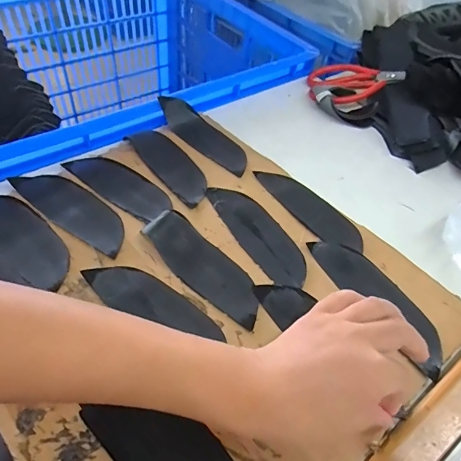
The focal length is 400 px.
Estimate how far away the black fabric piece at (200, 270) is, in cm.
36.2
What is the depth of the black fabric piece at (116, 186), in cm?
42.9
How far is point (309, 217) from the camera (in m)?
0.429
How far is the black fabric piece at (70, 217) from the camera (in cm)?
40.0
